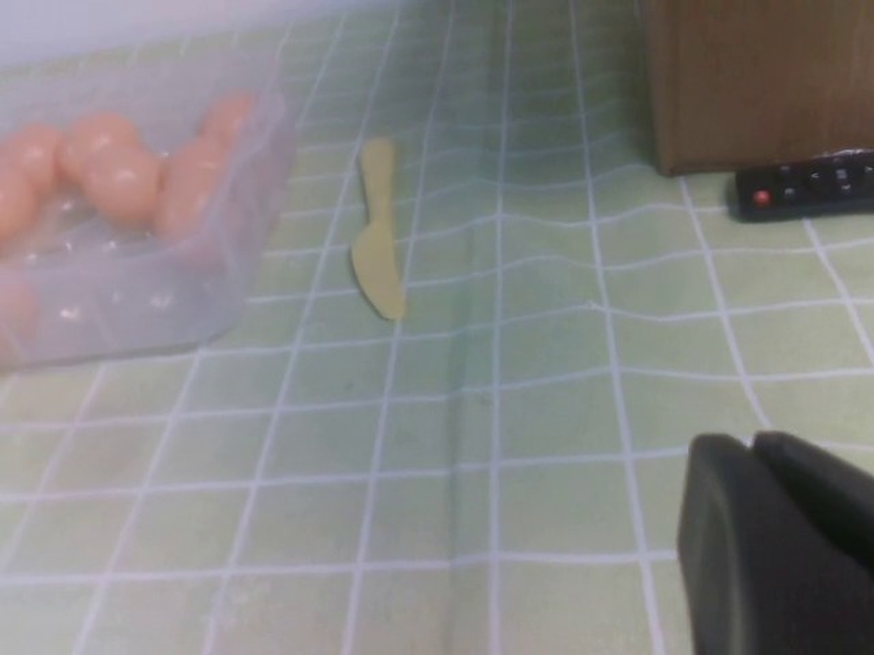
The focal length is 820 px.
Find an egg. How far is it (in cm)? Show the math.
Location: (92, 133)
Endpoints: (59, 162), (128, 120)
Span in pixels = √((128 - 59)² + (162 - 120)²) = 81 px
Real span ≈ 5.2 cm
Depth = focal length · real span / span in pixels = 820 · 5.2 / 81 = 52.6 cm
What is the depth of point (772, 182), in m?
0.39
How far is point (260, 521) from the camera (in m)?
0.30
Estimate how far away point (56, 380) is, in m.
0.40
